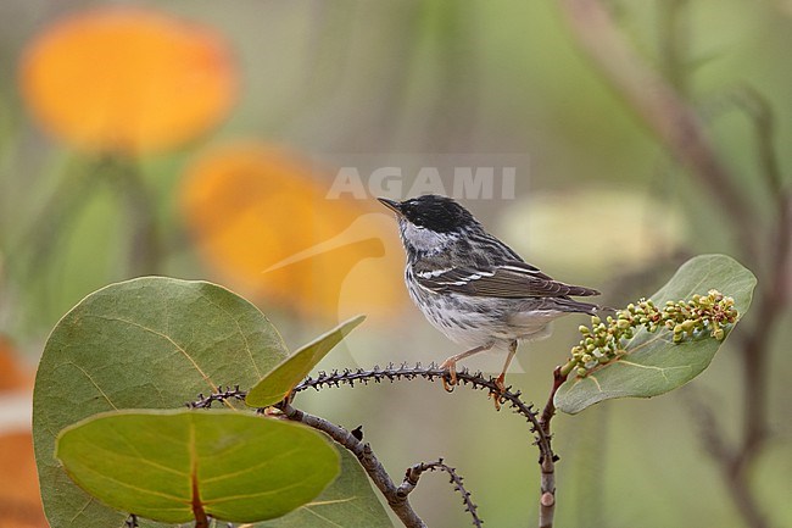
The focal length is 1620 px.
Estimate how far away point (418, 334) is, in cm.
95.4
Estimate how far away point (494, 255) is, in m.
0.82
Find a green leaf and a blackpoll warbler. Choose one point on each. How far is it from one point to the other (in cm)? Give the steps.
Green leaf: pixel (198, 463), depth ≈ 62.9 cm
Blackpoll warbler: pixel (477, 282), depth ≈ 83.9 cm
Gap in the image plane ≈ 13.7 cm
Depth gap = 83.9 − 62.9 = 21.0 cm
Total distance = √(gap in the image plane² + depth gap²) = √(13.7² + 21.0²) = 25.1 cm
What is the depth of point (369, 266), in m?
0.89
